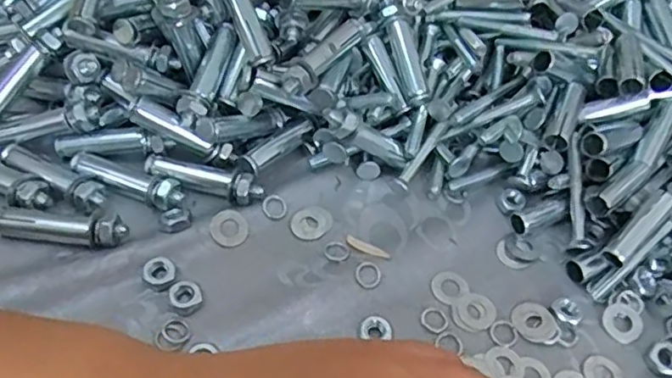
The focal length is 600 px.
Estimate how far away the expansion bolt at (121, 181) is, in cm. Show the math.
Opposite edges: (70, 162), (183, 200)
True span ≈ 5.5 cm
Span in pixels = √((183 − 70)² + (200 − 162)²) = 119 px
Depth = focal length × true span ÷ span in pixels = 600 × 5.5 ÷ 119 = 27.7 cm
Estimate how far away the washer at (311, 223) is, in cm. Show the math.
Opposite edges: (289, 223), (332, 223)
True span ≈ 2.0 cm
Span in pixels = 332 − 289 = 43 px
Depth = focal length × true span ÷ span in pixels = 600 × 2.0 ÷ 43 = 27.9 cm
